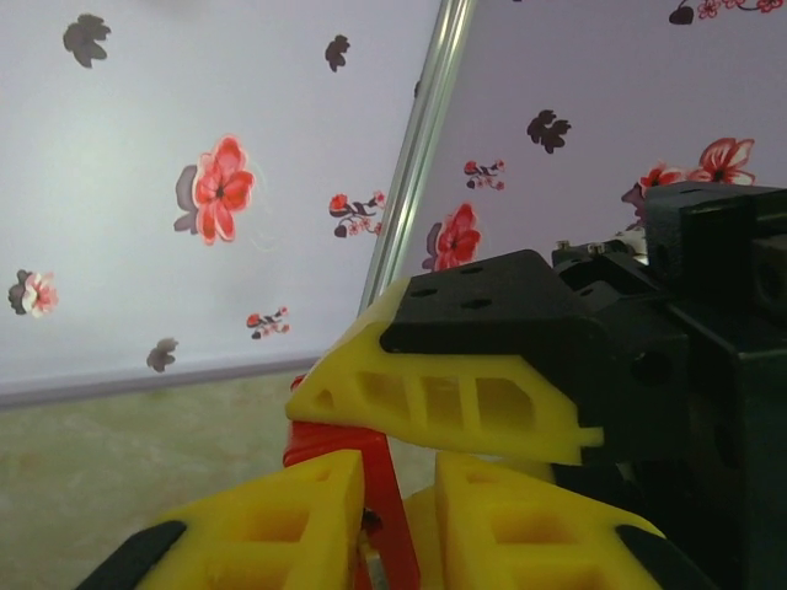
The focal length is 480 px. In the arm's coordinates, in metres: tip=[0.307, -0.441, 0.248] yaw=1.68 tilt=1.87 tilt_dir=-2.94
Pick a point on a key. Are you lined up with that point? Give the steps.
Key: pixel (369, 486)
Spot straight below the gripper: (399, 445)
Offset right in the picture ≈ -0.003 m
Offset up in the picture ≈ -0.004 m
Picture right, in the arm's axes = (cos(yaw), sin(yaw)) = (cos(1.68), sin(1.68)) = (-0.109, 0.994)
Picture up, in the arm's axes = (-sin(yaw), cos(yaw)) = (-0.994, -0.109)
Move = offset right × picture right + offset up × picture up = -0.003 × (-0.109, 0.994) + (-0.004) × (-0.994, -0.109) = (0.004, -0.003) m
Target = tip + move = (0.307, -0.441) + (0.004, -0.003) = (0.311, -0.444) m
Distance to move = √(0.004² + (-0.003)²) = 0.005 m
Lined up (within 0.02 m)? 0.005 < 0.02, so yes
